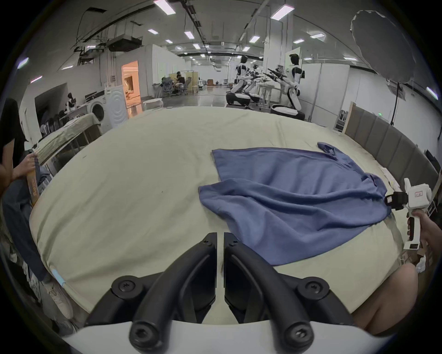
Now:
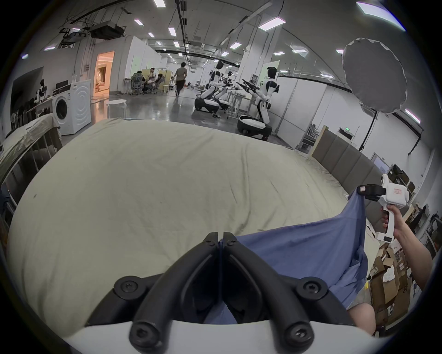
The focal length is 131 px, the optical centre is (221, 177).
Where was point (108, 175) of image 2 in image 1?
[162, 135]
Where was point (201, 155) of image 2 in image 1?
[241, 123]
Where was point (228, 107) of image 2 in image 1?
[259, 100]
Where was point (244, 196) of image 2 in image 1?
[282, 145]
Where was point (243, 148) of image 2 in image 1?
[277, 121]
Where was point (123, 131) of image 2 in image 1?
[168, 114]
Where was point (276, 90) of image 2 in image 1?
[302, 76]
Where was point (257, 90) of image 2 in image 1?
[284, 78]
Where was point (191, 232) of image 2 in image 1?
[239, 160]
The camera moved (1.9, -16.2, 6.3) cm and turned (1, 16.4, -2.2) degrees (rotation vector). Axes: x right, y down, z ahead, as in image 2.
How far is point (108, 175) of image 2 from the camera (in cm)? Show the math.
In image 1: (162, 135)
Lens distortion: too large to triangulate
Depth by eye ≈ 31.8 cm
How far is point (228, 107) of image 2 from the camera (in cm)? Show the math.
In image 1: (259, 100)
Lens distortion: too large to triangulate
Depth by eye ≈ 461.7 cm
